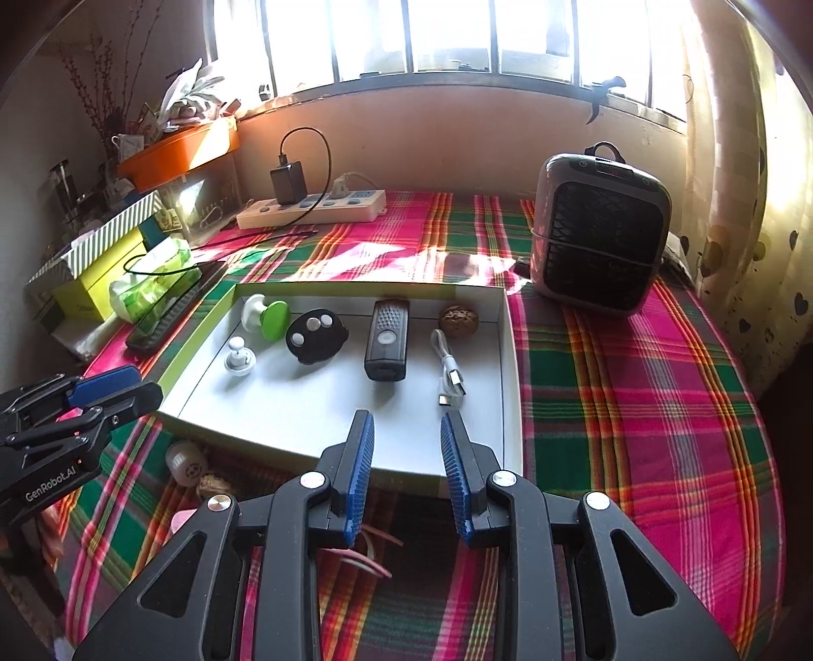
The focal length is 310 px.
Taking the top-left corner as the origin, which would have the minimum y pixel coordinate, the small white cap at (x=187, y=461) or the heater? the heater
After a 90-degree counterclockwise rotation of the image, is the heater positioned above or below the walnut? above
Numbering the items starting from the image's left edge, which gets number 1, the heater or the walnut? the walnut
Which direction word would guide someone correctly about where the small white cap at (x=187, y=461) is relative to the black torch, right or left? left
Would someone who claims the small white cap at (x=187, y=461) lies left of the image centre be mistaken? no
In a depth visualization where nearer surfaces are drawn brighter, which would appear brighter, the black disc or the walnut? the walnut
